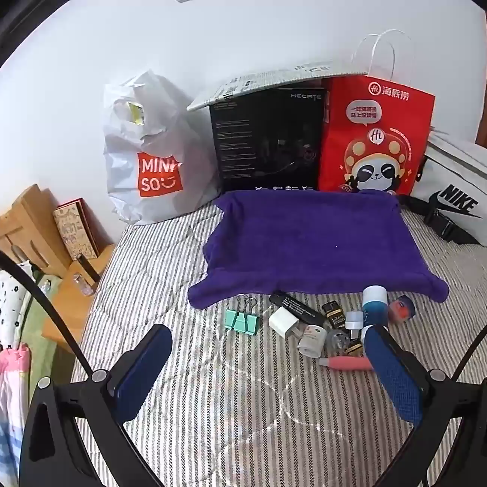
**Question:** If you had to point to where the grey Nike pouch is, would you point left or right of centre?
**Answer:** Right

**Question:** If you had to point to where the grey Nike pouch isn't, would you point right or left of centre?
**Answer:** Left

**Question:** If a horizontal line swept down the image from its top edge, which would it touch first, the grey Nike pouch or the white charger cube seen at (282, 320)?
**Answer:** The grey Nike pouch

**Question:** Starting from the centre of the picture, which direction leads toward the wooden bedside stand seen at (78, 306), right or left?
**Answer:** Left

